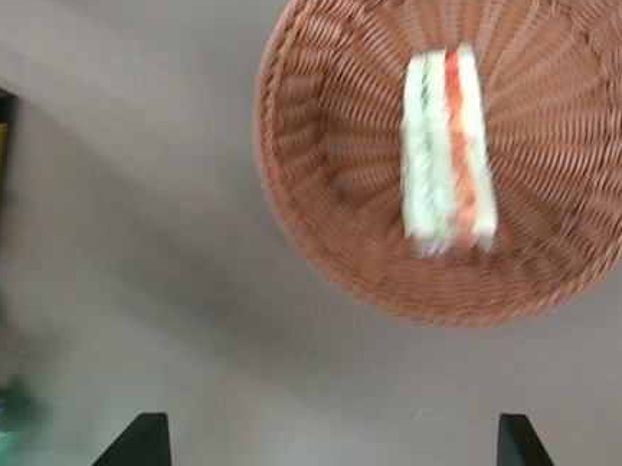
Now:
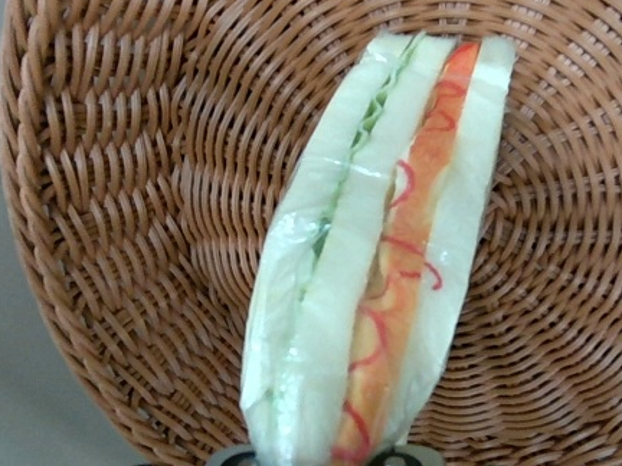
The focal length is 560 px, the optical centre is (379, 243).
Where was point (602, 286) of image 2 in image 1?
[541, 159]
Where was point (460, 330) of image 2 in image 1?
hidden
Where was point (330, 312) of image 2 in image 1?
[429, 168]
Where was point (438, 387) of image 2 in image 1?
hidden
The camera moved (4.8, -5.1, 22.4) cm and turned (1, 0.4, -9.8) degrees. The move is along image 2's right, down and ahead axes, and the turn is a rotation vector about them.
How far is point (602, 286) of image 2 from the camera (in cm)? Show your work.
Match in image 1: (541, 159)
Lens distortion: small
Corrected for the turn = (541, 159) rotated by (-1, -0.4, 9.8) degrees = (548, 197)
Shift in y = 197 - 286 = -89 px
Pixels from centre = 197 - 243 = -46 px
Depth = (focal length · move down - pixels from centre · move ahead) / shift = (560 · (-5.1) - (-46) · 22.4) / (-89) = (-2856 - (-1030.4)) / (-89) = -1825.6 / (-89) = 20.5 cm
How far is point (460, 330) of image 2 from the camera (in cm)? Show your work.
Match in image 1: hidden, so can't triangulate
Estimated depth ≈ 22.6 cm
